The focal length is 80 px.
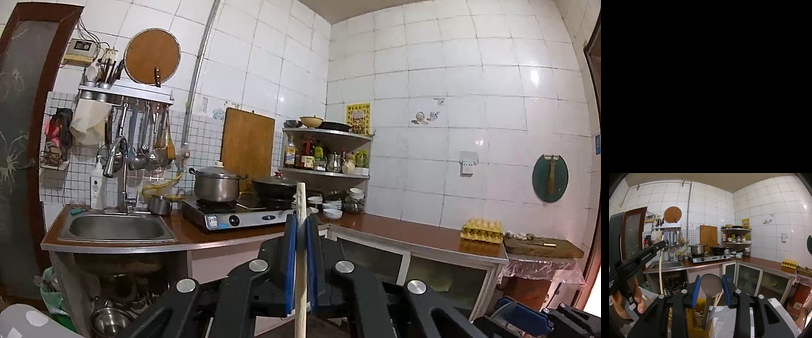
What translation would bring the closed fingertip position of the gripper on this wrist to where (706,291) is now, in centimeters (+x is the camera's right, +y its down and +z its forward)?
(-0.9, 1.8, -1.7)

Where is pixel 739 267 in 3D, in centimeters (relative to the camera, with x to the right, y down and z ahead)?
(54.4, 21.4, 140.2)

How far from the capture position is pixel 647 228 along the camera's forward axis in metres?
1.053

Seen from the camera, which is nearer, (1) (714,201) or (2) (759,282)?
(2) (759,282)

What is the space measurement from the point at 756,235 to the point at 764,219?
1.459 feet

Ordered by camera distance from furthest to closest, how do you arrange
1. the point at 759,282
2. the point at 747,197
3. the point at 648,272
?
the point at 747,197
the point at 759,282
the point at 648,272

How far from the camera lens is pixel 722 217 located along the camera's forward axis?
1.836m

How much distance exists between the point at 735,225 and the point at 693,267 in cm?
175.8

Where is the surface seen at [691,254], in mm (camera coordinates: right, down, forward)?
(-382, -43, 1477)

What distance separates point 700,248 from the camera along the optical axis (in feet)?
4.067

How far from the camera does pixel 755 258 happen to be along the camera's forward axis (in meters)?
1.461

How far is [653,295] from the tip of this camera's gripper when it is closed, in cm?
48.5

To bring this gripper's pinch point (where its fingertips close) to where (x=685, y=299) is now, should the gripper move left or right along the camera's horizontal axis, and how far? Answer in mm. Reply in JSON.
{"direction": "left", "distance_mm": 27}

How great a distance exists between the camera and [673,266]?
3.321 feet

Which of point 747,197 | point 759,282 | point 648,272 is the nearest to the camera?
point 648,272

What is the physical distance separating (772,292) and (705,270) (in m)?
1.125

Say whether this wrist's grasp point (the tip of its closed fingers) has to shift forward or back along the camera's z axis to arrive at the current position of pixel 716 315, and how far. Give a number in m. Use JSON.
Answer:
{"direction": "forward", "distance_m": 0.152}

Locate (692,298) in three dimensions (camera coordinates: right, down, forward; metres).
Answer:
(-0.018, 0.041, 0.067)

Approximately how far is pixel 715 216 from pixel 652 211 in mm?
1455

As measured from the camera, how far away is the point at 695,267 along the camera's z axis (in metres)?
1.038

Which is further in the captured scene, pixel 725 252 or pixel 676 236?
pixel 725 252

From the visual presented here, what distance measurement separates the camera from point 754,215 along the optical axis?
145.7cm

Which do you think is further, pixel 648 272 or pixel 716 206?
pixel 716 206

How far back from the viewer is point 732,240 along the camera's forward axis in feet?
5.756

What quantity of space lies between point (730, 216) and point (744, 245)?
0.917m

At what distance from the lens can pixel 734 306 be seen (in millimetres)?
61

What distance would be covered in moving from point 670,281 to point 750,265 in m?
1.410
